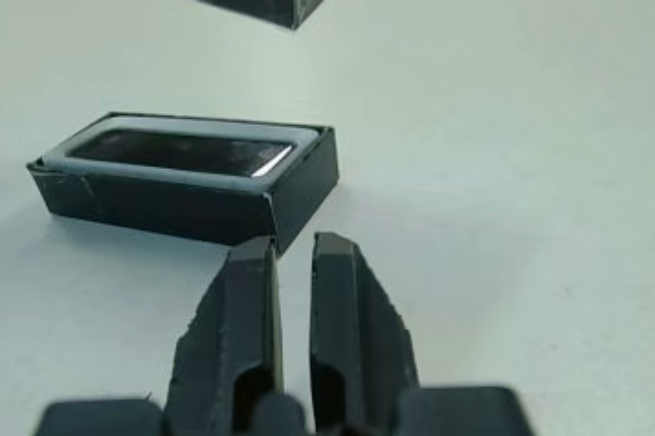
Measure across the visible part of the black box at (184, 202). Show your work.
True size: about 10.3 cm
Edge pixels: (72, 217), (335, 182)
Apparent size = sqrt((335 - 72)^2 + (217 - 182)^2) = 265 px
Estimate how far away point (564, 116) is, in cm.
21.7
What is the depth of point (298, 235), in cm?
18.3
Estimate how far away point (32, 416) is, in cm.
13.8
